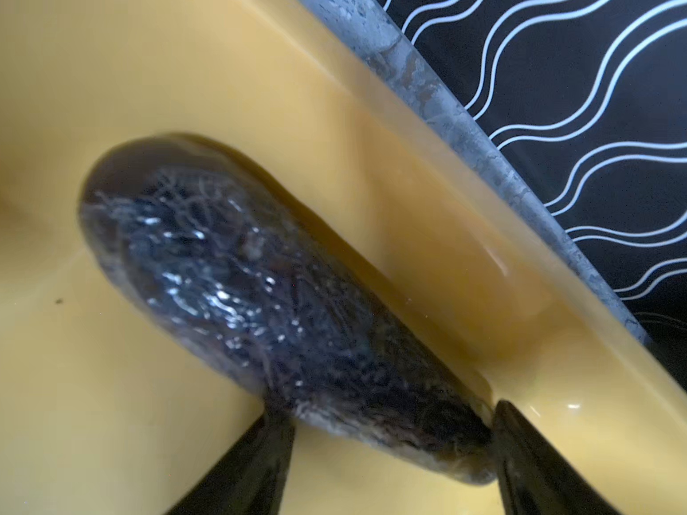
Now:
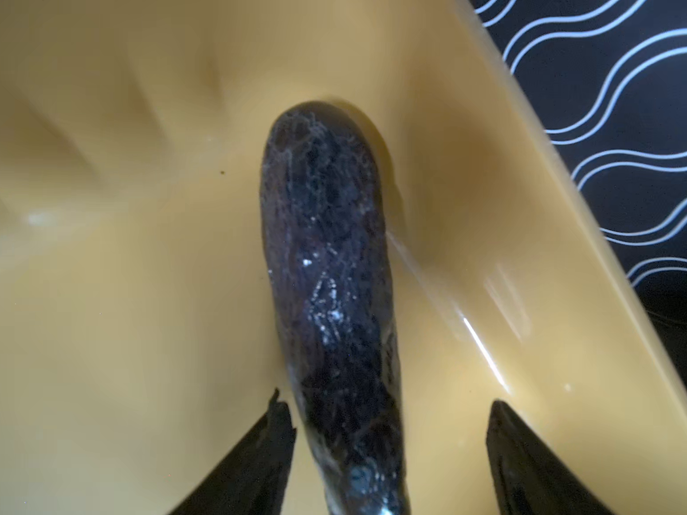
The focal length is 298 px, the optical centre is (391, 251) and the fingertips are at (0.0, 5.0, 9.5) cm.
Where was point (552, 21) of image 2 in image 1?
[532, 5]
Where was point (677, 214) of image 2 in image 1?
out of view
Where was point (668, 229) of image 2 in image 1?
[686, 226]
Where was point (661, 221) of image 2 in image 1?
[677, 218]
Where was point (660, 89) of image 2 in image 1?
[666, 68]
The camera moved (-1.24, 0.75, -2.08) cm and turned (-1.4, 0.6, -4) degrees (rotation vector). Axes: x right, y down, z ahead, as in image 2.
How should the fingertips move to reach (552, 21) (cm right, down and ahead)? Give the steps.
In image 1: (532, 5)
Lens distortion: small, but non-square pixels can throw off triangulation
Depth ≈ 15.6 cm
Right of the camera ≈ 8.5 cm
Down from the camera ≈ -11.3 cm
From the fingertips = (right, down, depth) - fingertips = (8.5, -11.3, 15.6) - (0.0, 5.0, 9.5) = (8.5, -16.3, 6.1) cm
Is that point where the fingertips would close? no
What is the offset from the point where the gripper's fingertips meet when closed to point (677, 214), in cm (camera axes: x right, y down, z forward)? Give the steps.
In image 1: out of view, so can't triangulate
Depth ≈ 17.4 cm
Right of the camera ≈ 16.8 cm
Down from the camera ≈ -2.0 cm
From the fingertips = (right, down, depth) - fingertips = (16.8, -2.0, 17.4) - (0.0, 5.0, 9.5) = (16.8, -7.0, 7.9) cm
Is that point where the fingertips would close? no
